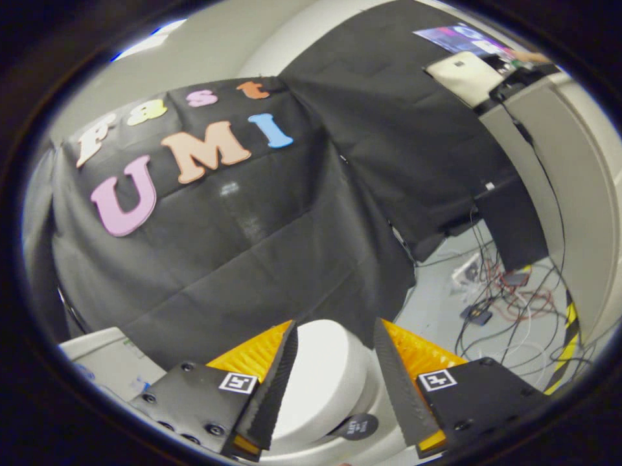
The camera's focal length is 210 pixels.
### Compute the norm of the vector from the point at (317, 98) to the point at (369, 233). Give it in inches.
39.5 inches.

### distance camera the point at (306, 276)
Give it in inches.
30.2 inches.

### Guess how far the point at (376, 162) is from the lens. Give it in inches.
41.7 inches.

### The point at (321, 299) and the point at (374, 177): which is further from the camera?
The point at (374, 177).

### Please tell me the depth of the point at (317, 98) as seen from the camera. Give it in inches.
42.0 inches.

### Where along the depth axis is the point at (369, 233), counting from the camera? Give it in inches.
38.0 inches.

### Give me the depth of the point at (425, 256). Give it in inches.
42.2 inches.

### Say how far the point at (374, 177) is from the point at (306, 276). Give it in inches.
28.7 inches.

